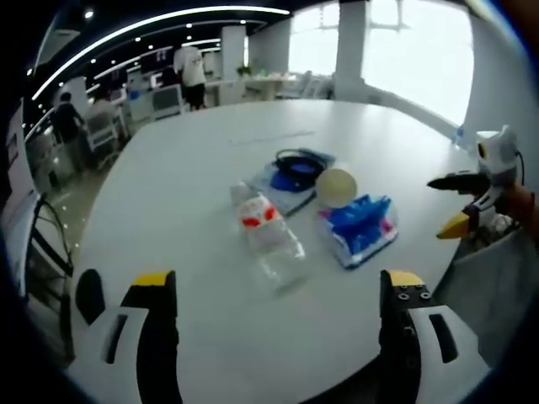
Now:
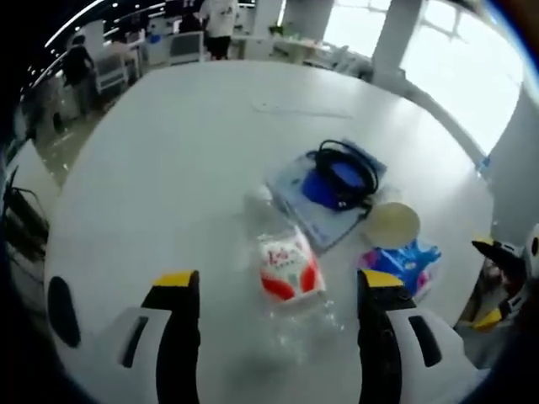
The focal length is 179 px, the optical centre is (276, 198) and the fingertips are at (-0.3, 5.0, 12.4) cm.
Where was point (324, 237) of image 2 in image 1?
[287, 205]
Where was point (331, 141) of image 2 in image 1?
[288, 150]
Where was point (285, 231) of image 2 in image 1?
[253, 196]
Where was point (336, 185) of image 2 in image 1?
[294, 176]
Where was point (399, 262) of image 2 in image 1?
[354, 214]
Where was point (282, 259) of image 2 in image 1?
[252, 207]
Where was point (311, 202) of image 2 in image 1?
[277, 190]
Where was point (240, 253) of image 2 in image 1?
[231, 229]
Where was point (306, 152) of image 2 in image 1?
[272, 162]
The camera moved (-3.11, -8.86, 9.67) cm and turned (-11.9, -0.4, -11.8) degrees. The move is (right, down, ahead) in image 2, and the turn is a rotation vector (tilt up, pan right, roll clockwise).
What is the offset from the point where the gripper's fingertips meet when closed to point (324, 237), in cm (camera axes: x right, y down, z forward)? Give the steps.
Match in image 1: (287, 205)
Lens distortion: small
Corrected for the turn = (287, 205) rotated by (11.9, 0.4, 11.8) degrees = (291, 170)
Parallax in y = 170 - 237 = -67 px
Pixels from centre = 170 - 198 = -28 px
Depth = (focal length * move down - pixels from centre * move ahead) / parallax = (179 * (-8.86) - (-28) * 9.67) / (-67) = (-1585.94 - (-270.76)) / (-67) = -1315.18 / (-67) = 19.6 cm
Right of the camera ≈ 5.6 cm
Down from the camera ≈ 4.6 cm
Offset = (right, down, depth) - fingertips = (5.6, 4.6, 19.6) - (-0.3, 5.0, 12.4) = (5.9, -0.4, 7.2) cm
Is that point where the fingertips would close? no
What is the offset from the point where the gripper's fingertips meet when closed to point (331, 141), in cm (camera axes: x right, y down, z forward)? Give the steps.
Match in image 1: (288, 150)
Lens distortion: too large to triangulate
Estimated depth ≈ 27.8 cm
Right of the camera ≈ 9.2 cm
Down from the camera ≈ -9.4 cm
Offset = (right, down, depth) - fingertips = (9.2, -9.4, 27.8) - (-0.3, 5.0, 12.4) = (9.5, -14.4, 15.4) cm
Is that point where the fingertips would close? no
